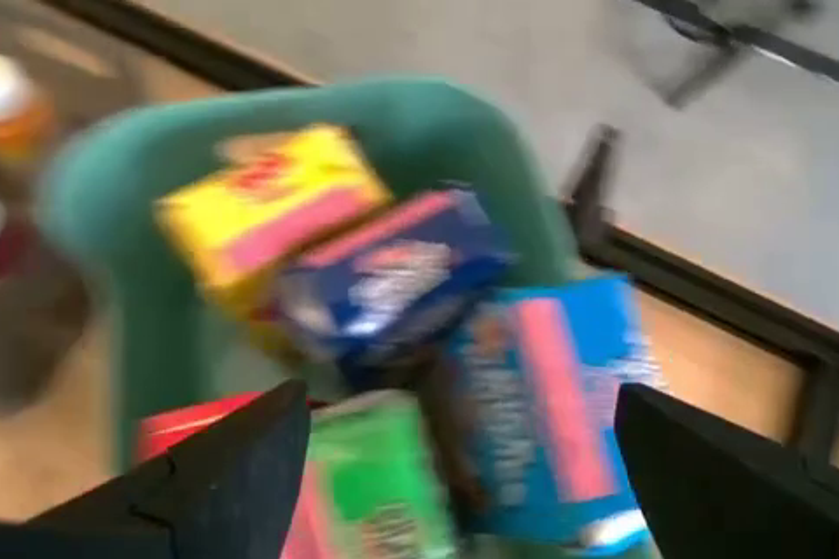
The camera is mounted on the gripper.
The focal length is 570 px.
Relative to the yellow box @ 275,203, is the camera's pointing error a rightward one?

yes

With x increasing rightward, is the step dx from the yellow box @ 275,203 to the image centre positive?

yes

